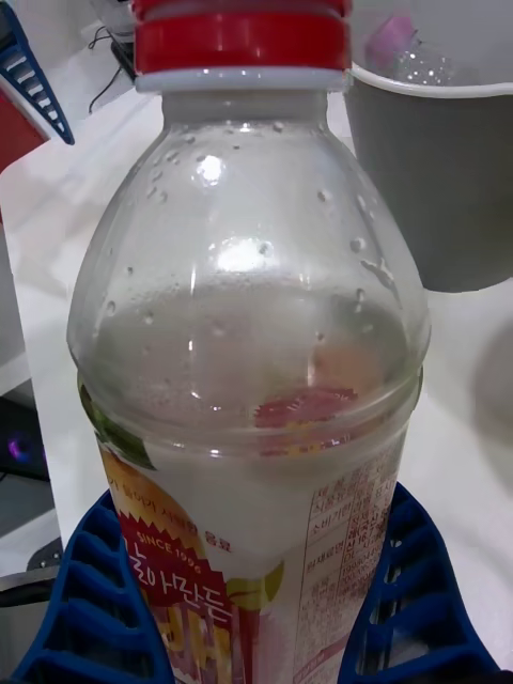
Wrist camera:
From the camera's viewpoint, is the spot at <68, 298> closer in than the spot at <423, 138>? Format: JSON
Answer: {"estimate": false}
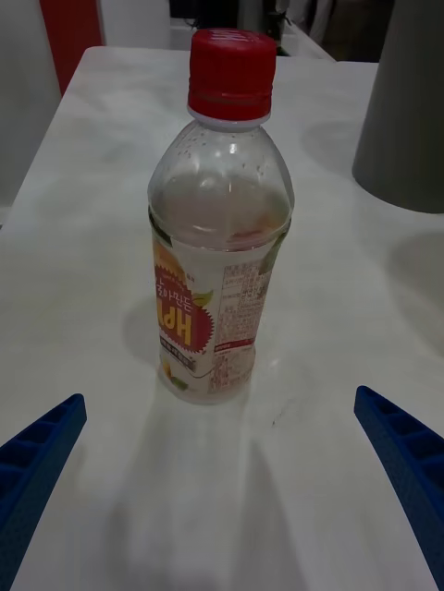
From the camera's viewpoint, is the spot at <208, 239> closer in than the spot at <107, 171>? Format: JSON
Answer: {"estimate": true}
